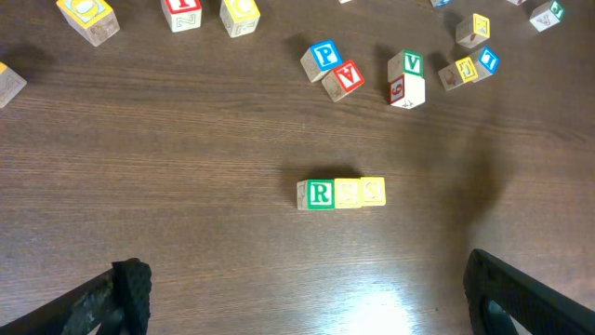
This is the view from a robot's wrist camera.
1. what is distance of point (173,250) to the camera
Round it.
approx. 11 in
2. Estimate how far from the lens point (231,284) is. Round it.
approx. 11 in
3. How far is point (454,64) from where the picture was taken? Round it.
approx. 16 in
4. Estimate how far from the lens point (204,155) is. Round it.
approx. 12 in
